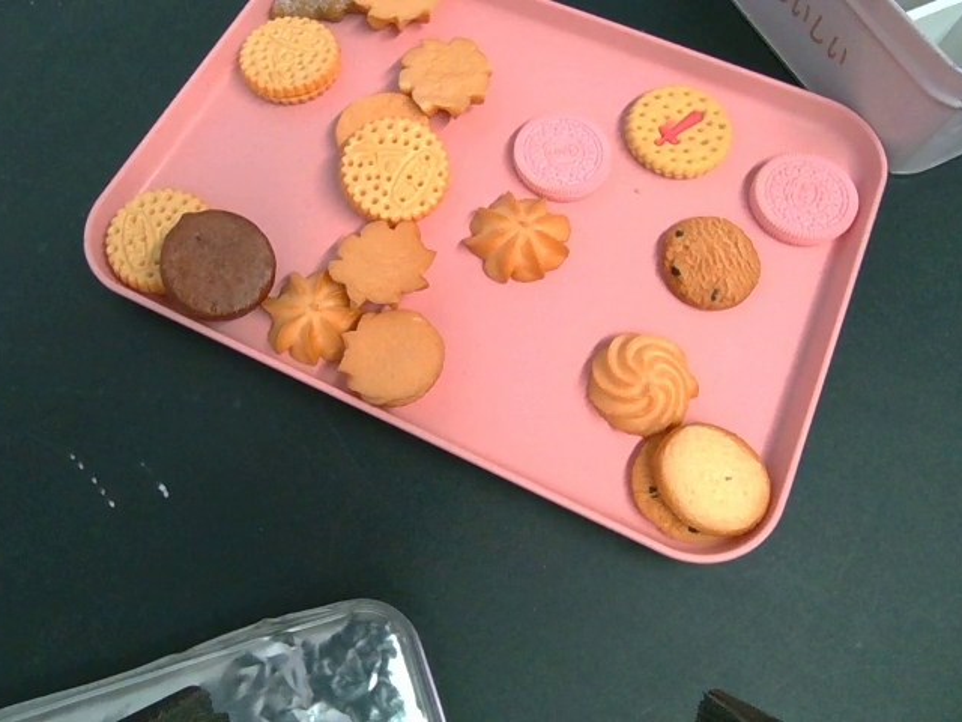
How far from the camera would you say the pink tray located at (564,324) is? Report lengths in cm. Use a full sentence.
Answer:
The camera is separated from the pink tray located at (564,324) by 27.2 cm.
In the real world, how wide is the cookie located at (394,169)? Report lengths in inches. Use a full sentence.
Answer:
A grasp on the cookie located at (394,169) requires a jaw opening of about 1.8 in.
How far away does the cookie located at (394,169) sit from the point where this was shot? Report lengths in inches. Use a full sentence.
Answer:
The camera sees the cookie located at (394,169) at a depth of 11.0 in.
